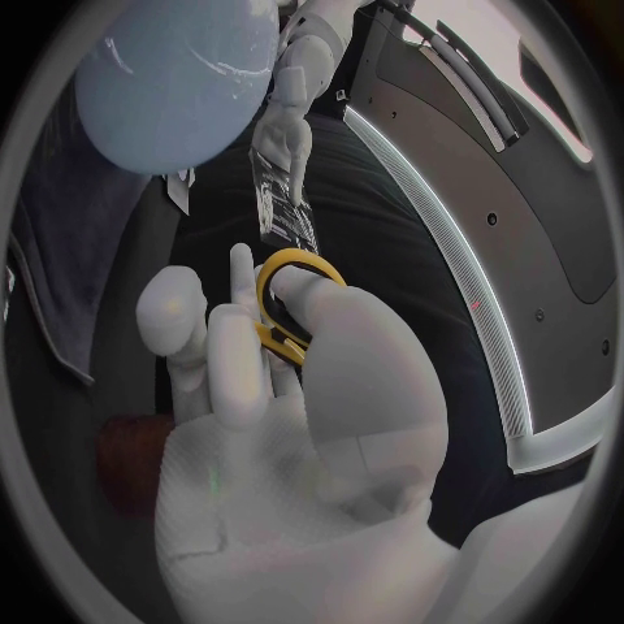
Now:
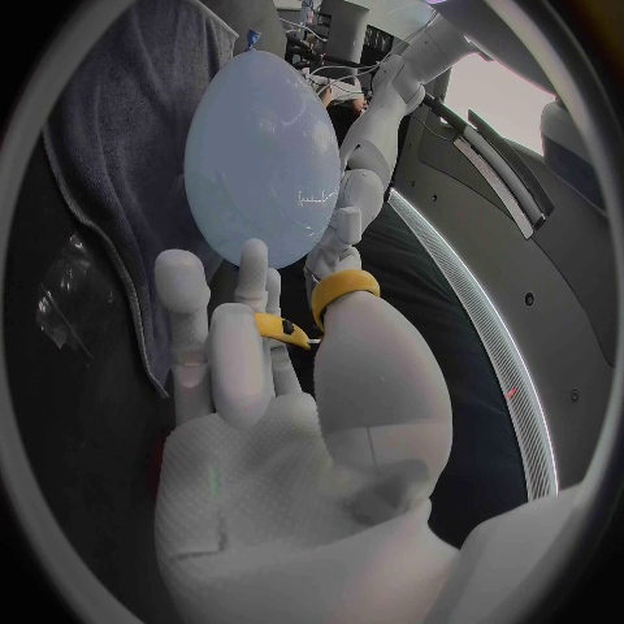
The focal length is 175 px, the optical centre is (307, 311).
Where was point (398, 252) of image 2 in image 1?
[355, 169]
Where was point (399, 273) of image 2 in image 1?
[357, 189]
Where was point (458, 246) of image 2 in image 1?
[418, 163]
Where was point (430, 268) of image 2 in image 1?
[390, 185]
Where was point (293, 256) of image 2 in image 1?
[207, 136]
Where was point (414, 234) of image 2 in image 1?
[371, 152]
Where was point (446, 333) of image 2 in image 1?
[408, 248]
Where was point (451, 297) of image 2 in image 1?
[412, 213]
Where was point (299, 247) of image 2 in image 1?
[214, 119]
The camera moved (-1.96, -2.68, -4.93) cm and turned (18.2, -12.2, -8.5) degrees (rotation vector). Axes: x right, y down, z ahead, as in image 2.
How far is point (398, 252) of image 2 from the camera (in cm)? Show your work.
Match in image 1: (355, 169)
Lens distortion: too large to triangulate
Depth ≈ 144.3 cm
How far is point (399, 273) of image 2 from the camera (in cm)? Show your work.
Match in image 1: (357, 189)
Lens distortion: too large to triangulate
Depth ≈ 125.0 cm
